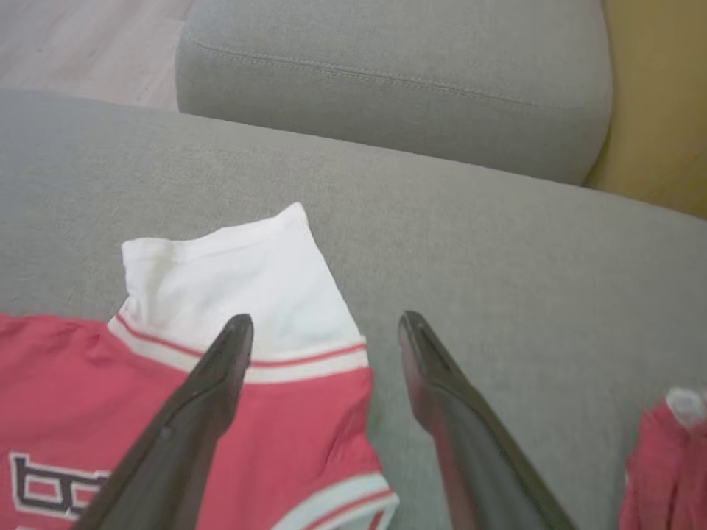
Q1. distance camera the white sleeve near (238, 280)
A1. 222mm or so.

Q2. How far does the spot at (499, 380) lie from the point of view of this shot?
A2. 212mm from the camera.

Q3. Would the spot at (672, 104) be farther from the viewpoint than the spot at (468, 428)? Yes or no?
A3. yes

